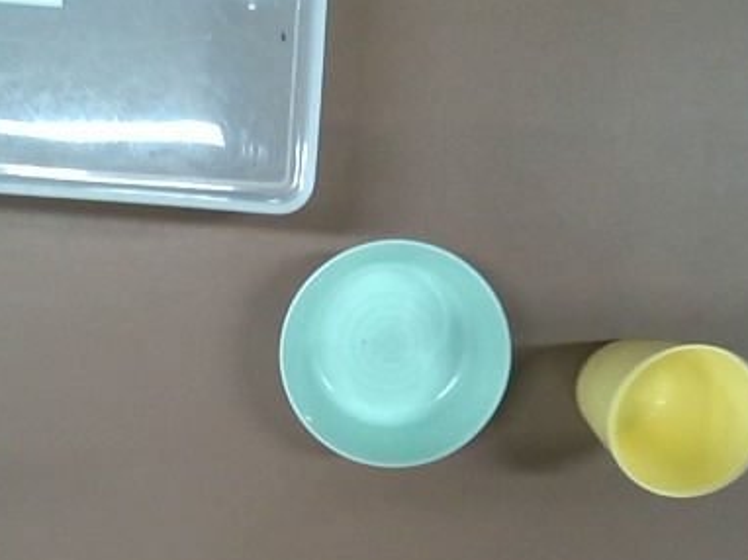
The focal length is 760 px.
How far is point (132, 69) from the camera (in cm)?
40.5
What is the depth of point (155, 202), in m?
0.396
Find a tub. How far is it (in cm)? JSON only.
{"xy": [102, 175], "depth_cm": 41.6}
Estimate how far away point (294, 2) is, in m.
0.400
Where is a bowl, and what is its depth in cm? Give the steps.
Pixel: (394, 353)
Endpoints: (280, 353), (512, 353)
Size in the image = 512 - 280 = 232 px
True size ~ 12.4 cm
Distance = focal length * true size / size in the image = 760 * 12.4 / 232 = 40.6 cm
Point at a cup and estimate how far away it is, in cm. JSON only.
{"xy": [674, 421], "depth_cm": 41.8}
